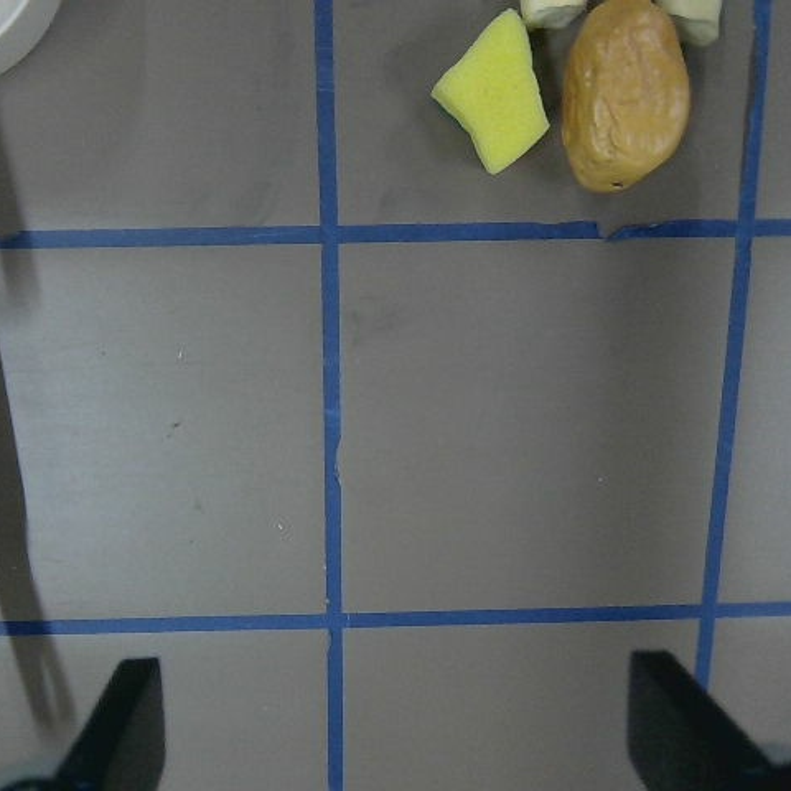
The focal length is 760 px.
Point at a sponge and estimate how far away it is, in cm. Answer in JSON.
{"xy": [488, 89], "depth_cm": 38.7}
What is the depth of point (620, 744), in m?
0.500
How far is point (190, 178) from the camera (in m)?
0.422
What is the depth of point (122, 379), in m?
0.444
